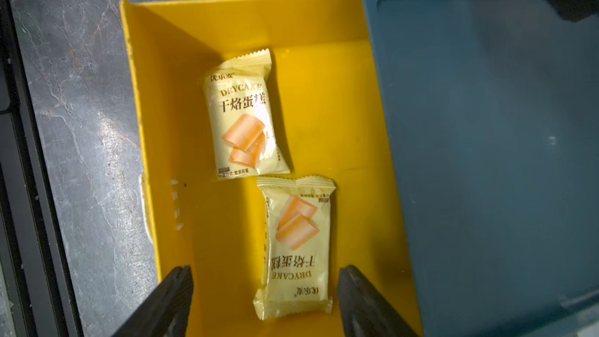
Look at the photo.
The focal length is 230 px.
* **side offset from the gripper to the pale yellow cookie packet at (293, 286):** Right by 18mm
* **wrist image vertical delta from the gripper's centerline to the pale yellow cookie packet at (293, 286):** Down by 61mm
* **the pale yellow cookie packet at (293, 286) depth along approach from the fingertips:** 38mm
